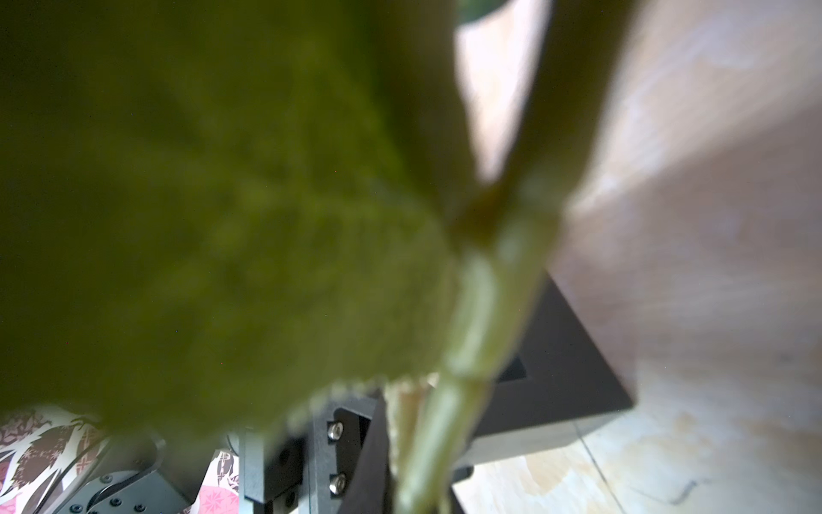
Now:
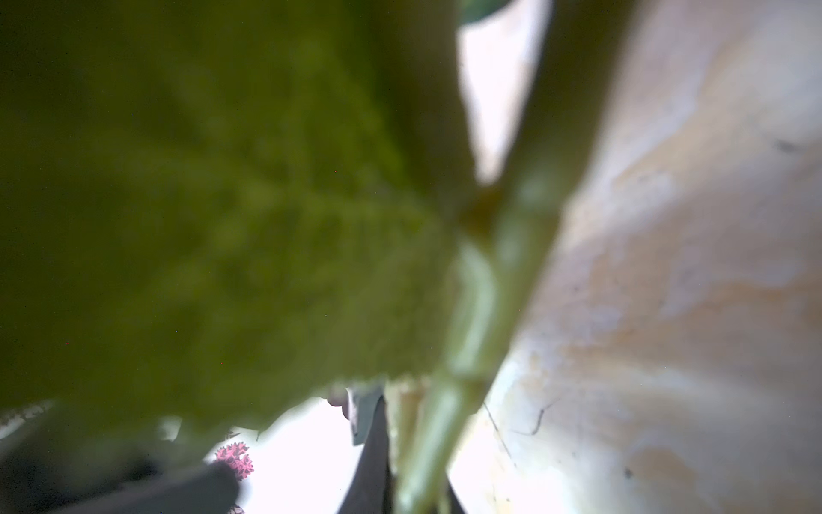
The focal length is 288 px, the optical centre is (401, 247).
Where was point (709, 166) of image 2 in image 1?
out of view
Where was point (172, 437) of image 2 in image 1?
moved
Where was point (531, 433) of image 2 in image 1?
[671, 502]
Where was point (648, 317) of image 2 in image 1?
out of view
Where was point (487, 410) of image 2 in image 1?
[590, 453]
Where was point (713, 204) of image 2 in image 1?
out of view
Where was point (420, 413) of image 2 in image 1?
moved
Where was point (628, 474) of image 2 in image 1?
out of view
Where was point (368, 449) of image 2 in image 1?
moved
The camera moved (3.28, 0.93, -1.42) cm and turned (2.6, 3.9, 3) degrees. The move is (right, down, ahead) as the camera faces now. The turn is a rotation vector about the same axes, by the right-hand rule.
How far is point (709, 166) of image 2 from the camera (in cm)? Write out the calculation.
In image 1: out of view, so can't triangulate
Depth ≈ 5.3 cm
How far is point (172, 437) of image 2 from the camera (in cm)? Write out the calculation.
In image 1: it moved, so can't triangulate
Depth ≈ 4.6 cm
